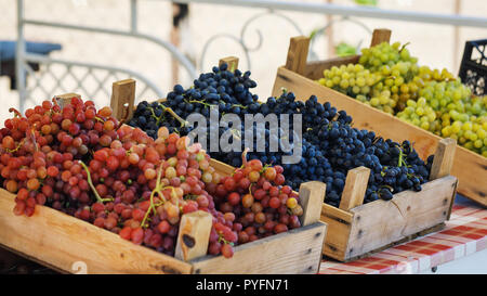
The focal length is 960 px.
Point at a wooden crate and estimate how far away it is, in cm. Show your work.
Position in the image: (384, 215)
Endpoints: (128, 104), (452, 202)
Size in pixels = sqrt((452 - 128)**2 + (202 - 104)**2) = 338 px
Actual size ~ 44.5 cm
Depth = focal length * actual size / size in pixels = 960 * 44.5 / 338 = 126.4 cm
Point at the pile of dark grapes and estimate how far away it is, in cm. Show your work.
Position in the image: (317, 136)
Endpoints: (140, 103), (428, 179)
Size in pixels = sqrt((428 - 140)**2 + (179 - 103)**2) = 298 px
Actual size ~ 41.4 cm
Depth = focal length * actual size / size in pixels = 960 * 41.4 / 298 = 133.4 cm
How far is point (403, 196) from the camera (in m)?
1.284
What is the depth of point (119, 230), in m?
1.065
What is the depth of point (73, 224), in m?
1.083
